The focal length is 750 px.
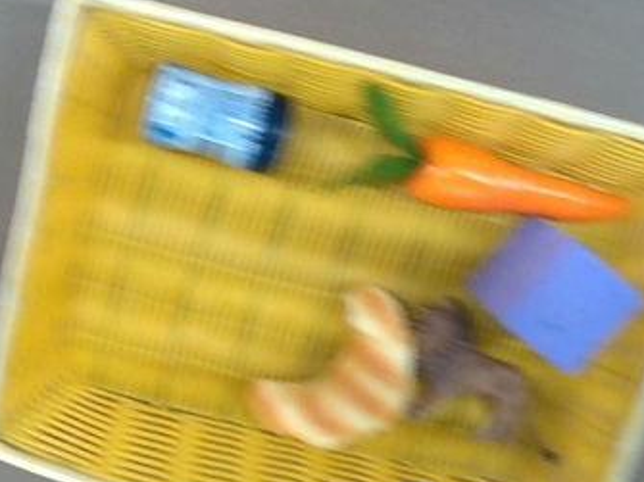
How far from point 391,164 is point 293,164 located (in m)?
0.06

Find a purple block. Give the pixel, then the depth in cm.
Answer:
(556, 296), 44.5 cm

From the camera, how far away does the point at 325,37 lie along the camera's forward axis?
0.45 meters

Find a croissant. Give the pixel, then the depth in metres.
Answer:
[345,373], 0.475 metres

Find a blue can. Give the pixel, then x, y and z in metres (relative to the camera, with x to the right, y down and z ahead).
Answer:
(216, 114), at (-0.059, -0.070, 0.404)

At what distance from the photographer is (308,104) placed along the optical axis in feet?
1.49

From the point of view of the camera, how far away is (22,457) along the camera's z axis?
1.337 ft

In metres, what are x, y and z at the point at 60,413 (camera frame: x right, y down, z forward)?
(-0.162, 0.107, 0.447)

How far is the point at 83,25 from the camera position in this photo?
37.6 cm

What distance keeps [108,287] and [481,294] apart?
9.26 inches

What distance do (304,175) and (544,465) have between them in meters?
0.25

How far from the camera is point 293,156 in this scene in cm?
46.4

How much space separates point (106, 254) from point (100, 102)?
0.327 ft

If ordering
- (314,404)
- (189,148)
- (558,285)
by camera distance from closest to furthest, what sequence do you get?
(189,148), (558,285), (314,404)

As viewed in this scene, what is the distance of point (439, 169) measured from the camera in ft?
1.45

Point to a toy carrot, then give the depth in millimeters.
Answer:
(491,175), 453 millimeters

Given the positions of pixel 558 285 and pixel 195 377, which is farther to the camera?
pixel 195 377

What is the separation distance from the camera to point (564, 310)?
44.7cm

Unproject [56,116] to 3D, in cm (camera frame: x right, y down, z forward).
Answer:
(-13.9, -6.6, 37.7)

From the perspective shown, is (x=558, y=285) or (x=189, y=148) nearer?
(x=189, y=148)

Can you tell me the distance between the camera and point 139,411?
47.3 cm

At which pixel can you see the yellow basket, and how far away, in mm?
(22, 267), 390 mm

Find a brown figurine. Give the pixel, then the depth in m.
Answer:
(471, 369), 0.484 m
